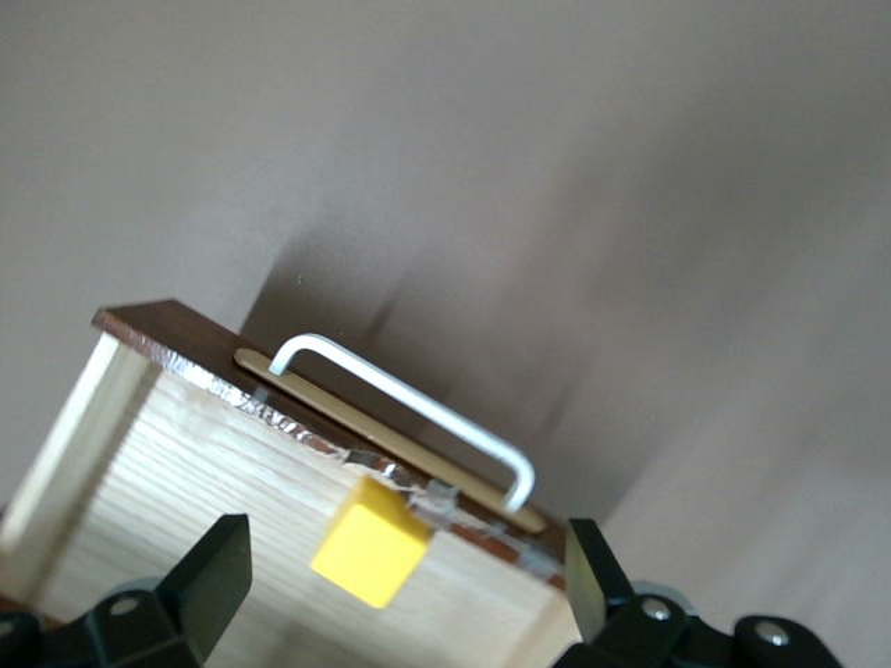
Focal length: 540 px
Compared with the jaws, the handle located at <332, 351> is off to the left.
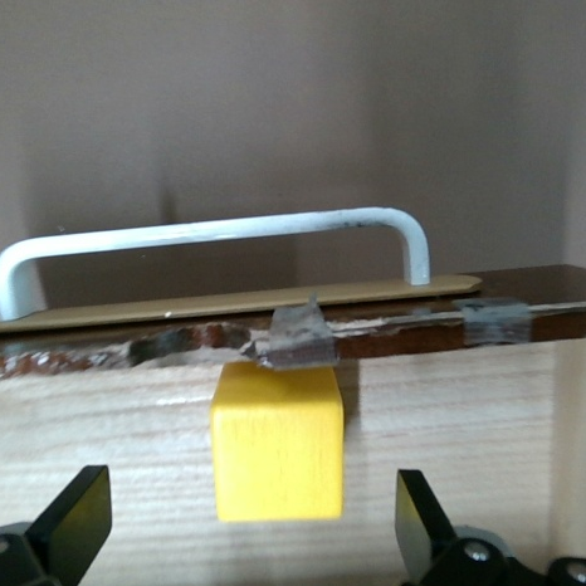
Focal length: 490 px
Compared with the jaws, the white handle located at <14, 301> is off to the left.
